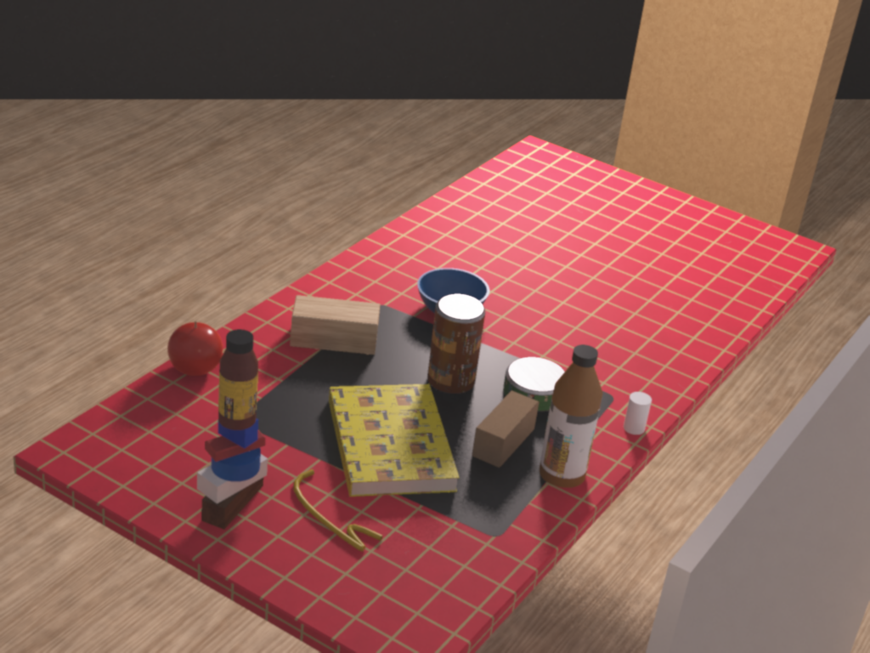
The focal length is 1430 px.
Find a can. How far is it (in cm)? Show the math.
Location: (455, 343)
Opposite edges: (450, 394), (462, 295)
Apparent size = sqrt((462 - 450)^2 + (394 - 295)^2) = 100 px
Real size ≈ 13.4 cm
Depth = focal length * real size / apparent size = 1430 * 13.4 / 100 = 191.6 cm
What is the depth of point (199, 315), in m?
3.55
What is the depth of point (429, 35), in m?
4.65
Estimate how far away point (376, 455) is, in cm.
175.9
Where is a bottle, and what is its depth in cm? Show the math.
Location: (238, 382)
Opposite edges: (219, 379), (257, 380)
Apparent size = sqrt((257 - 219)^2 + (380 - 379)^2) = 38 px
Real size ≈ 4.1 cm
Depth = focal length * real size / apparent size = 1430 * 4.1 / 38 = 154.3 cm
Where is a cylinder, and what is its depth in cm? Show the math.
Location: (637, 412)
Opposite edges: (632, 434), (641, 392)
Apparent size = sqrt((641 - 632)^2 + (434 - 392)^2) = 43 px
Real size ≈ 5.7 cm
Depth = focal length * real size / apparent size = 1430 * 5.7 / 43 = 189.6 cm
